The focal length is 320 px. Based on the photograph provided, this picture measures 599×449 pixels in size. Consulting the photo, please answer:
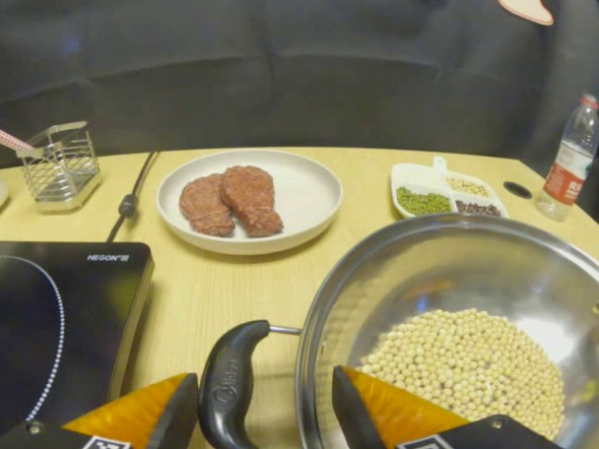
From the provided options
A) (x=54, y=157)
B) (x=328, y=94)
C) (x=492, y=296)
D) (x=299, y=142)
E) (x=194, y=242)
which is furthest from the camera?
(x=299, y=142)

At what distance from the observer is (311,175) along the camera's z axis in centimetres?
40.8

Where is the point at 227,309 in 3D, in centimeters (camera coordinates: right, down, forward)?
(-5.9, 8.0, 24.6)

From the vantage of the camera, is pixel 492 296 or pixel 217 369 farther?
pixel 492 296

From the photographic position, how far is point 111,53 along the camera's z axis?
391mm

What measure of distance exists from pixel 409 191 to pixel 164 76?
444 millimetres

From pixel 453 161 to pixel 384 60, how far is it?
24.6 cm

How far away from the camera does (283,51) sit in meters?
0.456

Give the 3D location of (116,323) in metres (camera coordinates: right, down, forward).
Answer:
(-0.111, 0.070, 0.161)

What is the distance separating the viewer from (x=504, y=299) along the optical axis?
0.753ft

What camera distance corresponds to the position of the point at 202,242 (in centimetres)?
28.0

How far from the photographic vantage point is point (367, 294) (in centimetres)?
20.0

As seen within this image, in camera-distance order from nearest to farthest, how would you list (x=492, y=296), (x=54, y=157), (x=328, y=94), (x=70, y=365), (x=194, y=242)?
(x=70, y=365), (x=492, y=296), (x=194, y=242), (x=54, y=157), (x=328, y=94)

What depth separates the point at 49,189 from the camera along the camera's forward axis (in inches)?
12.91

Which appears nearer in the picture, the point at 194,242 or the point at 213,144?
the point at 194,242

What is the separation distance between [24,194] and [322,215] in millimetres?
474

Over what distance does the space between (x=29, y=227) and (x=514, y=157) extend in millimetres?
977

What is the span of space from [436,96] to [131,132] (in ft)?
1.935

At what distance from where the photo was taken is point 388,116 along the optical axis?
554 mm

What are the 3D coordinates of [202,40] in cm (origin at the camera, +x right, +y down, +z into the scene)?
(-15.2, -34.7, 42.1)

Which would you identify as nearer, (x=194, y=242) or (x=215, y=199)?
(x=194, y=242)

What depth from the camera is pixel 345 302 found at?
178 millimetres

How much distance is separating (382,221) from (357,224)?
0.034 meters
